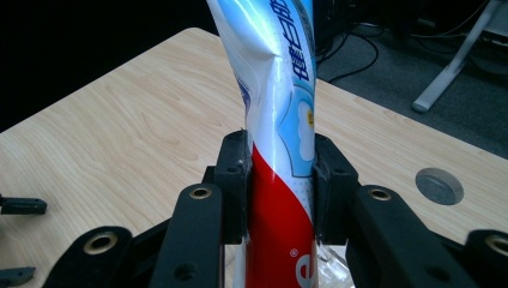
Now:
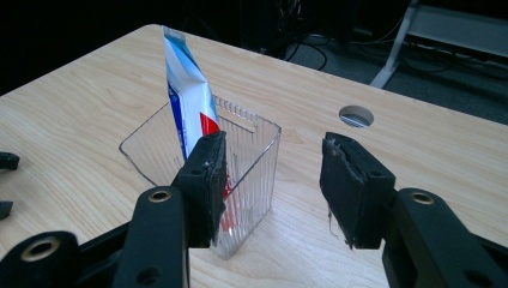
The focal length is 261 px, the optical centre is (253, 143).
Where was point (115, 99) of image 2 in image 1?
[150, 128]
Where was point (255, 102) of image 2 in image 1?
hidden
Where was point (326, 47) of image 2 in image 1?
[379, 39]
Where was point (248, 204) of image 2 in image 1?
out of view
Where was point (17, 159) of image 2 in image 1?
[44, 205]
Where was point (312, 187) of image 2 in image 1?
out of view
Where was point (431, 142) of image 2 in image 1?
out of view
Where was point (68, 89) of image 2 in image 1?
[102, 109]
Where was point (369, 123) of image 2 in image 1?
[455, 196]
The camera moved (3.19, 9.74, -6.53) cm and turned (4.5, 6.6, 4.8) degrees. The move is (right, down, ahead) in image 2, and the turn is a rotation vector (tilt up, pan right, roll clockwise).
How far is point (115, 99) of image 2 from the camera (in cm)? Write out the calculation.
In image 1: (150, 128)
Lens distortion: small
With the camera's turn undone = (150, 128) rotated by (-4.5, -6.6, -4.8) degrees = (113, 159)
Parallax in y = 159 − 99 = 60 px
Pixels from centre = 159 − 143 = 16 px
Depth = (focal length × move down − pixels from centre × move ahead) ÷ parallax = (261 × 9.74 − 16 × (-6.53)) ÷ 60 = (2542.14 − (-104.48)) ÷ 60 = 2646.62 ÷ 60 = 44.1 cm
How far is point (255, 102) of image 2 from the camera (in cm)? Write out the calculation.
In image 1: hidden, so can't triangulate
Depth ≈ 41.8 cm
